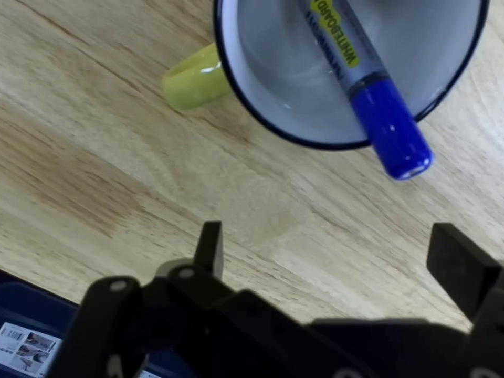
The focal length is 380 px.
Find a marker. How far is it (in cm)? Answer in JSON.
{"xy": [388, 122], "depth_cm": 14.0}
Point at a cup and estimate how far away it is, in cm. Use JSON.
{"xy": [264, 63], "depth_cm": 21.6}
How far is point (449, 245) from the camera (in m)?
0.143
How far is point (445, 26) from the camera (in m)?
0.145
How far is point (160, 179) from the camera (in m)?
0.254
